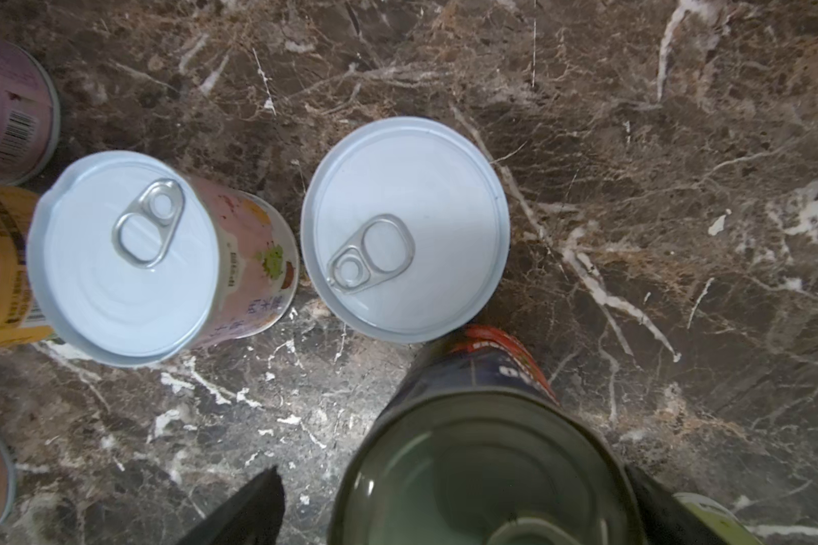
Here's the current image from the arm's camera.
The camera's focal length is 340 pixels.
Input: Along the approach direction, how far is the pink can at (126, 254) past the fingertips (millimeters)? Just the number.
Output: 61
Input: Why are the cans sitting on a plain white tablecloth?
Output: They aren't; it's a brown marble-patterned surface.
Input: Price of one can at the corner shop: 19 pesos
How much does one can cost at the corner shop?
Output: 19 pesos
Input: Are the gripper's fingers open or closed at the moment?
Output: The gripper is open, with its dark fingers spread apart.
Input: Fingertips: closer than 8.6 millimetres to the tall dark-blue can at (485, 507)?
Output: nope
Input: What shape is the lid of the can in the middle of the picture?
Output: The lid is round.
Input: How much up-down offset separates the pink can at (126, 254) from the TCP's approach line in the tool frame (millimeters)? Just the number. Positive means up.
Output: +41
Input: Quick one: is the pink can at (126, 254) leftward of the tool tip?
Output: yep
